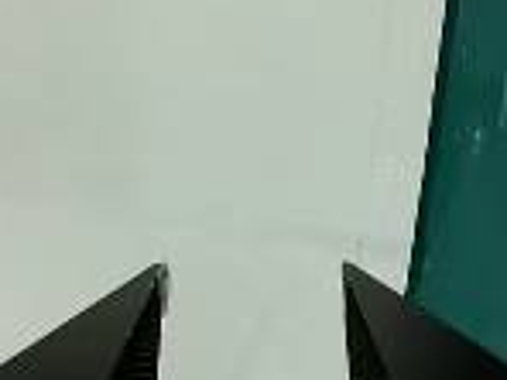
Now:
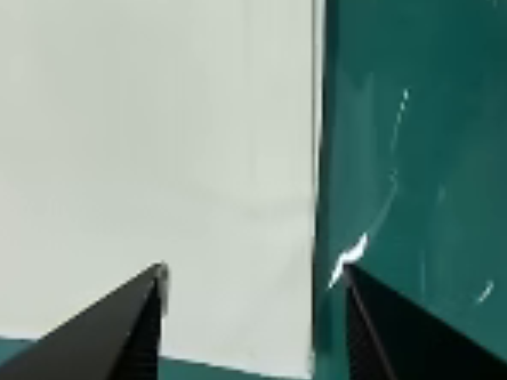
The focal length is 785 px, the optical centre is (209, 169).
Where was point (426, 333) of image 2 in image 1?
on the gripper
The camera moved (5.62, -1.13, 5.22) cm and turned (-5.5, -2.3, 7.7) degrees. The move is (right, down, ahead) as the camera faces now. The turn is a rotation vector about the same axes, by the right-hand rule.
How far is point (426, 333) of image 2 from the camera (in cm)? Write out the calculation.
In image 1: it moves with the camera, so can't triangulate
Depth by eye ≈ 13.4 cm
